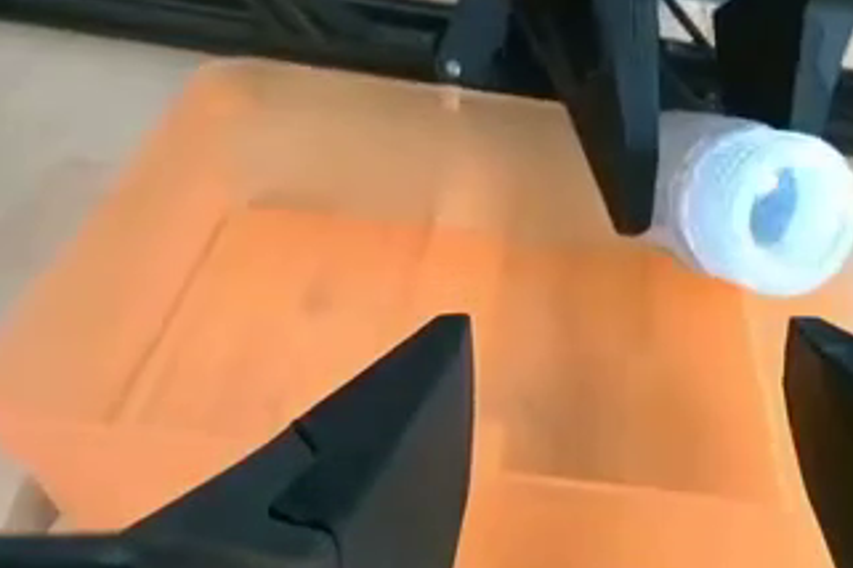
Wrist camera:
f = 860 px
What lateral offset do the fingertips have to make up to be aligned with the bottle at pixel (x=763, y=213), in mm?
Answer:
30 mm to the right
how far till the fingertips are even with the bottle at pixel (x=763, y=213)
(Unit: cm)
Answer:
6.3 cm
